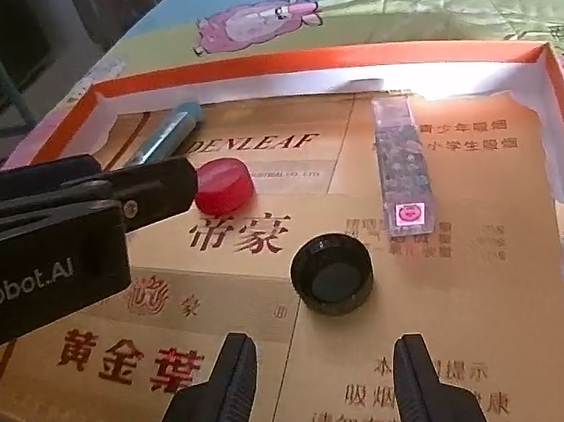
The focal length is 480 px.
If a cover slid in from the right edge of the image, would the black cap at column 330, row 271 be hidden before or after the red cap at column 227, row 187? -> Before.
Suppose a toss meant for the red cap at column 227, row 187 hit the black cap at column 330, row 271 instead. Did it go wide to the left or right of the target, as seen by the camera? -> Right.
